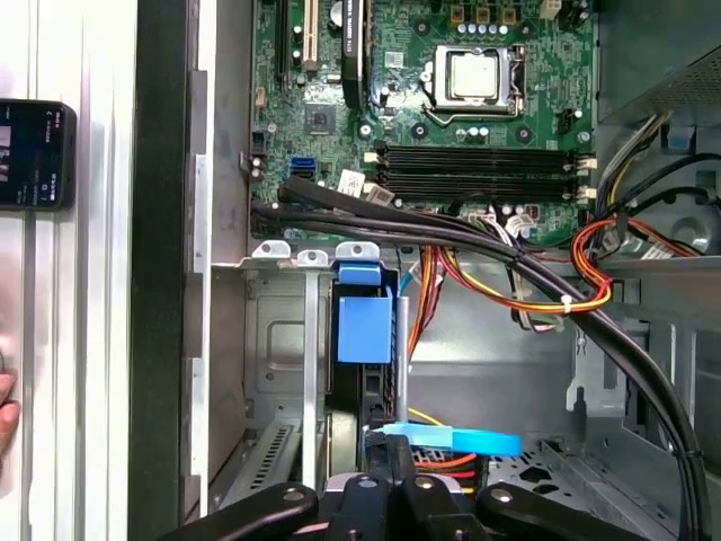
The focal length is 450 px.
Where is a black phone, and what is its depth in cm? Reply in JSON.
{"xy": [36, 129], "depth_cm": 32.0}
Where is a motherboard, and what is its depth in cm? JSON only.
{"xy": [403, 104], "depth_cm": 31.9}
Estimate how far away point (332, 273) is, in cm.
18.1
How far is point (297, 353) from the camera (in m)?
0.332
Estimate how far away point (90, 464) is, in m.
0.336
